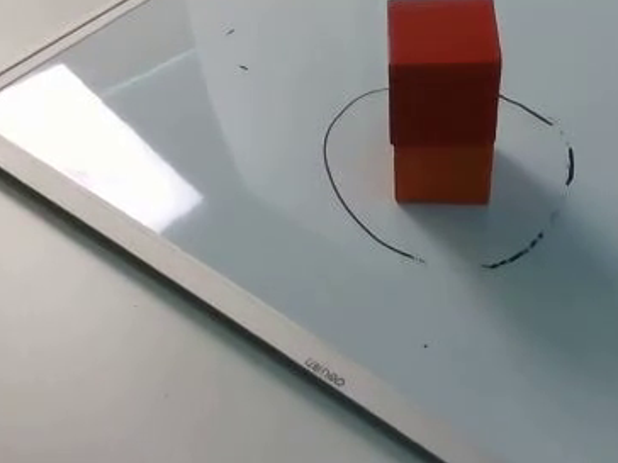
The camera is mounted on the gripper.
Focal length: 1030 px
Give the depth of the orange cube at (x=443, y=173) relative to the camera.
20.0 in.
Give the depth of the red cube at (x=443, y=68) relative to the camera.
17.8 in.
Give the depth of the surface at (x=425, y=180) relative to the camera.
20.2 in.
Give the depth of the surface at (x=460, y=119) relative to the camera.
18.7 in.
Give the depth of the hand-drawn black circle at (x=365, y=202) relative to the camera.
21.0 in.
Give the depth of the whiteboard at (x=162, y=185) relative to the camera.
21.9 in.
